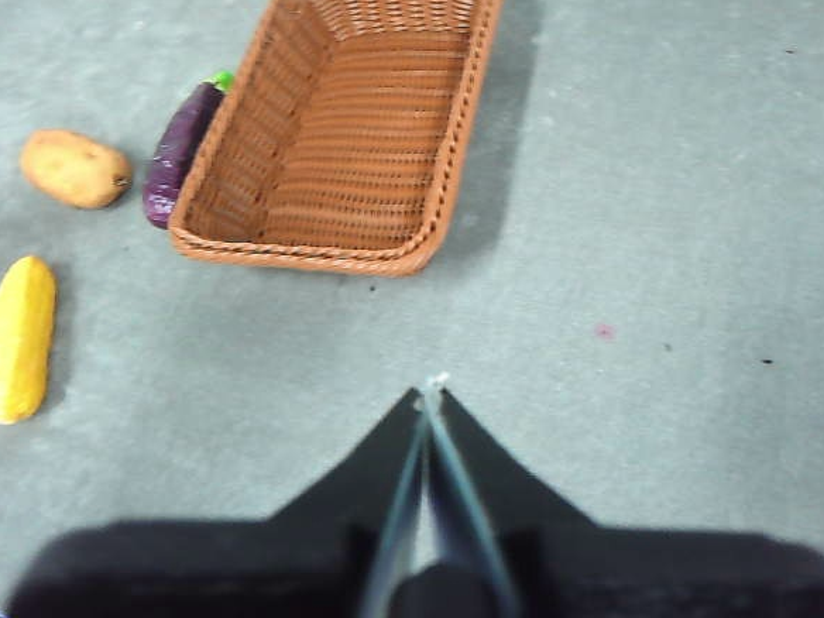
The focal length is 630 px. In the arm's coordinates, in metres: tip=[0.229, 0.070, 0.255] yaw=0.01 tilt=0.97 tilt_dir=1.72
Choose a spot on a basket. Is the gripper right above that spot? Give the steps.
Basket: at (343, 116)
Spot straight below the gripper: (527, 580)
Offset right in the image ≈ -0.120 m
Offset up in the image ≈ 0.341 m
Image right, in the arm's axes = (cos(yaw), sin(yaw)) = (cos(0.01), sin(0.01)) = (1.000, 0.010)
Image up, in the arm's axes = (-sin(yaw), cos(yaw)) = (-0.010, 1.000)
Move = offset right × image right + offset up × image up = -0.120 × (1.000, 0.010) + 0.341 × (-0.010, 1.000) = (-0.123, 0.340) m
New position = tip + move = (0.229, 0.070) + (-0.123, 0.340) = (0.106, 0.410) m
Distance to move = √((-0.123)² + 0.340²) = 0.362 m
Lined up (within 0.02 m)? 0.362 ≥ 0.02, so no
